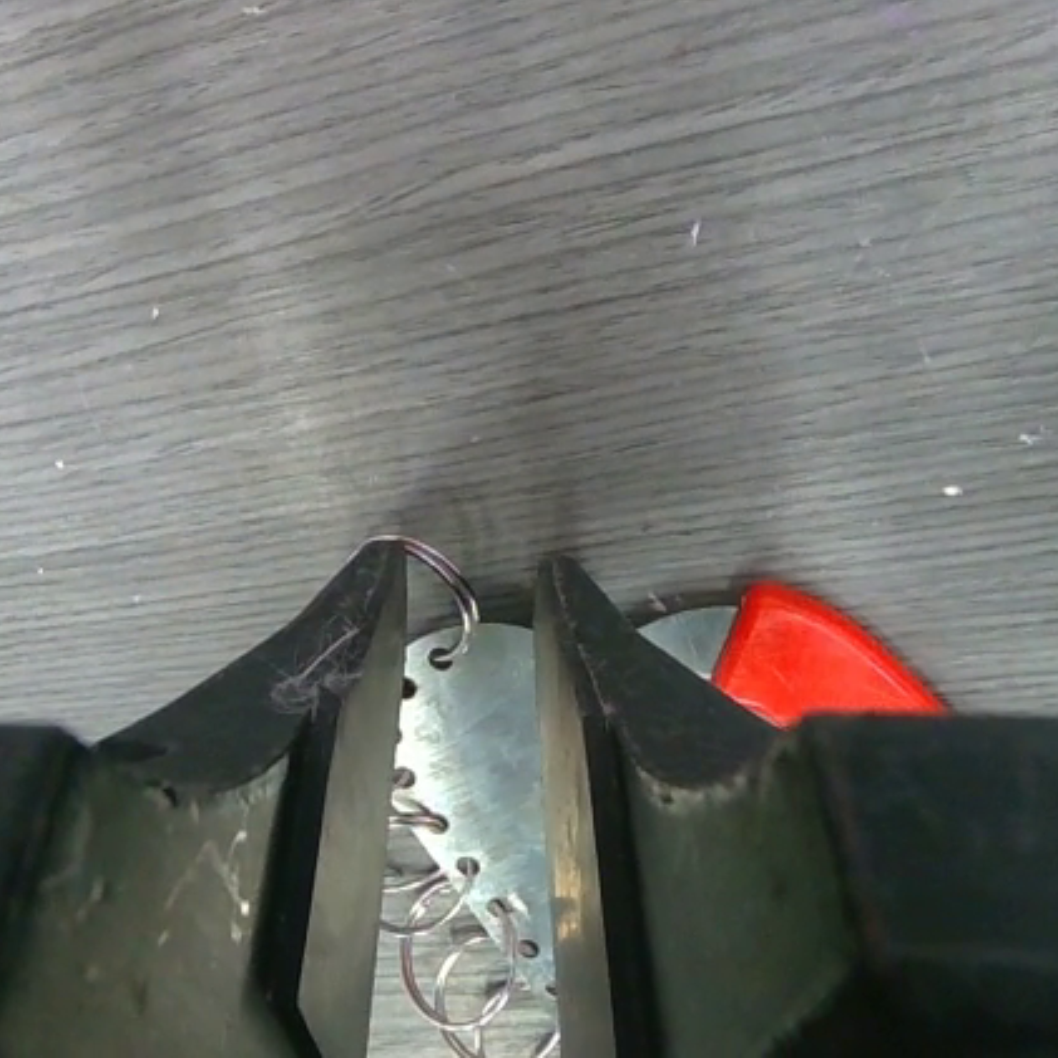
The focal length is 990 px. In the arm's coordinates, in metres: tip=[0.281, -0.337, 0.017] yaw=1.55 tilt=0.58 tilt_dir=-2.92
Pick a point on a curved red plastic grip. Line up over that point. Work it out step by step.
Curved red plastic grip: at (795, 657)
Where the gripper would land: (470, 559)
Error right in the picture ~ 0.049 m
Error up in the picture ~ -0.009 m
Picture right, in the arm's axes = (cos(yaw), sin(yaw)) = (cos(1.55), sin(1.55)) = (0.021, 1.000)
Picture up, in the arm's axes = (-sin(yaw), cos(yaw)) = (-1.000, 0.021)
Move = error right * picture right + error up * picture up = 0.049 * (0.021, 1.000) + (-0.009) * (-1.000, 0.021) = (0.010, 0.049) m
New position = tip + move = (0.281, -0.337) + (0.010, 0.049) = (0.291, -0.288) m
Distance to move = sqrt(0.010**2 + 0.049**2) = 0.050 m
Lined up before the move (within 0.02 m)? 0.050 >= 0.02, so no
